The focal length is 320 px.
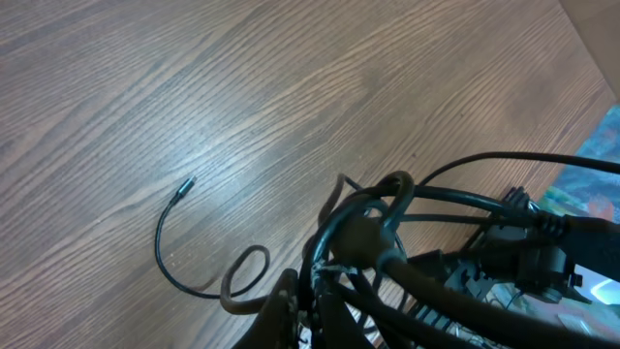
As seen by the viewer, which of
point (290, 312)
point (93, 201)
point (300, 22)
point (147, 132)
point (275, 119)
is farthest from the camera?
point (300, 22)

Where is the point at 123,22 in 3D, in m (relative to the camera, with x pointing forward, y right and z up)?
(0.386, -0.232, 0.188)

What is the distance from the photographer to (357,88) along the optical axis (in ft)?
1.595

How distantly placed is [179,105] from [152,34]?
3.80 inches

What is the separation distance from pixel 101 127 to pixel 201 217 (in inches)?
6.13

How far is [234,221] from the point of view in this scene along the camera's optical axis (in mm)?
403

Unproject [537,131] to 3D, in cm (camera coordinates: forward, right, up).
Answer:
(61.2, 44.4, 8.5)

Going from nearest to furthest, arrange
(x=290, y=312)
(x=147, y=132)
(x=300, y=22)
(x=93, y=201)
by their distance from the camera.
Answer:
1. (x=290, y=312)
2. (x=93, y=201)
3. (x=147, y=132)
4. (x=300, y=22)

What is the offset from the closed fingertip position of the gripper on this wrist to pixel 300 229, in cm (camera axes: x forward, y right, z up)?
(33.5, -1.3, -4.0)

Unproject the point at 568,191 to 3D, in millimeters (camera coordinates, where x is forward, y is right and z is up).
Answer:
(966, 798, -51)

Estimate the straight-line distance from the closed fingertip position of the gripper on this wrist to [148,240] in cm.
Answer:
33.5

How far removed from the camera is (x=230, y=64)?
1.392 feet

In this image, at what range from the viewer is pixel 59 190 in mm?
344

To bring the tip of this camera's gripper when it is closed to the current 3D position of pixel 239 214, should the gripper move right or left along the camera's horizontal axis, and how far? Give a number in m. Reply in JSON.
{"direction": "left", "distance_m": 0.091}

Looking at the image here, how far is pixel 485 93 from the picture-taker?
57.6cm

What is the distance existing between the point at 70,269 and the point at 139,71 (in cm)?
24.2

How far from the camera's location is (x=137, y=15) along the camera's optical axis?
393 mm

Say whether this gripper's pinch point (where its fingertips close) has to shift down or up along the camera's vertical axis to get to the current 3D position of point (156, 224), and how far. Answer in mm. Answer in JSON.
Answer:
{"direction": "down", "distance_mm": 25}

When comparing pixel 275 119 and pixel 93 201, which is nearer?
pixel 93 201

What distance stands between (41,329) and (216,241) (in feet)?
0.633

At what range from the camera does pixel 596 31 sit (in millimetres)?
673

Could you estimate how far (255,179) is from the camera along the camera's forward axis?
0.418 metres

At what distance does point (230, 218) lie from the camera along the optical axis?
40.2 cm

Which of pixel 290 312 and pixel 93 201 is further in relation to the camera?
pixel 93 201

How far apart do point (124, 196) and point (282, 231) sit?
19.5cm

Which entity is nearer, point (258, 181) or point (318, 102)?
point (258, 181)

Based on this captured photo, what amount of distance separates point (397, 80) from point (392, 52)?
0.048 metres
